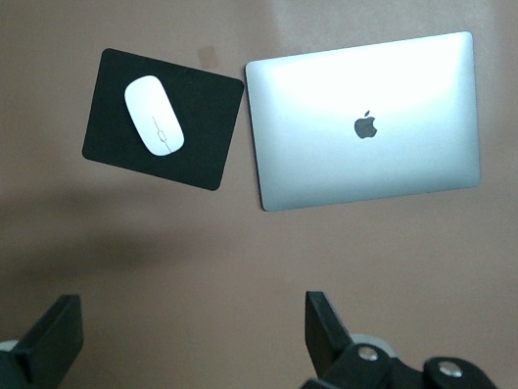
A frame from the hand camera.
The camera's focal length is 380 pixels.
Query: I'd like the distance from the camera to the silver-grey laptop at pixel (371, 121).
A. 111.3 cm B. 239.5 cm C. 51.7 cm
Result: C. 51.7 cm
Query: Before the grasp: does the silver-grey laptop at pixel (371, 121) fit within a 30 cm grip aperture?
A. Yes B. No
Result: A. Yes
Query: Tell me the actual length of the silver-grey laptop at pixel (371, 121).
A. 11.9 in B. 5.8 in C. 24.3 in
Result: A. 11.9 in
